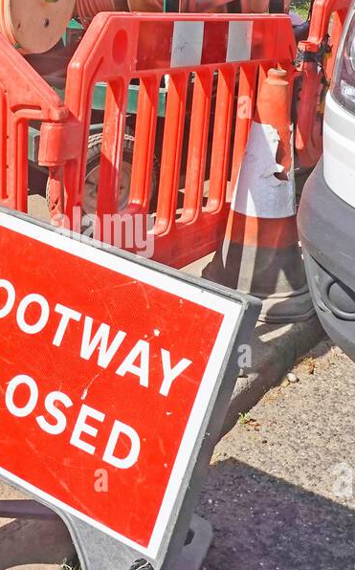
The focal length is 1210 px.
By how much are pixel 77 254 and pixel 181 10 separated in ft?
11.0

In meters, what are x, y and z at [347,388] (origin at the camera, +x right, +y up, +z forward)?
(0.67, -0.41, 4.82)

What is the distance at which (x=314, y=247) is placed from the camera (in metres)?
3.70

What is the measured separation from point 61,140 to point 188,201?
1337 millimetres

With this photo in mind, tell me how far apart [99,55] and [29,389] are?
4.89 feet

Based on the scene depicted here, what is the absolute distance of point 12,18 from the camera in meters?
5.63

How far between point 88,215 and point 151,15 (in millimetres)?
779

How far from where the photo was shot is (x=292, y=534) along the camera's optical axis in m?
3.72

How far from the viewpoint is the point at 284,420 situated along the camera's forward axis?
449cm

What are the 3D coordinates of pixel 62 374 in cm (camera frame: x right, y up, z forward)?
(-28, -22, 295)

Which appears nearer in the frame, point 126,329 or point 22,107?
point 126,329

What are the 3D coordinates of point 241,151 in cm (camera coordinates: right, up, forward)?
(28, 58, 528)

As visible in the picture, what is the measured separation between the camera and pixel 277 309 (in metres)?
5.09

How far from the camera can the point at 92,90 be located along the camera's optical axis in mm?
4091

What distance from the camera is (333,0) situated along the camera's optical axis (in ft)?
20.6

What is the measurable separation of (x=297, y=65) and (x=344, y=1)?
3.63 feet

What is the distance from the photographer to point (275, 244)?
5132 mm

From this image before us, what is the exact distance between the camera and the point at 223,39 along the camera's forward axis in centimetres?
488

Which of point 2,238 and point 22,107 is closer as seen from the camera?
point 2,238

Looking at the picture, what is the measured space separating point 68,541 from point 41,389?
76cm

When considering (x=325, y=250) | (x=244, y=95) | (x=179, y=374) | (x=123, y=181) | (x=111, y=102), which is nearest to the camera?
(x=179, y=374)

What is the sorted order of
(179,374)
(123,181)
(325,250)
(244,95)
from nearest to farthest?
(179,374) < (325,250) < (244,95) < (123,181)

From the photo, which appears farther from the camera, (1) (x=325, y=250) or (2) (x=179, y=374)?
(1) (x=325, y=250)
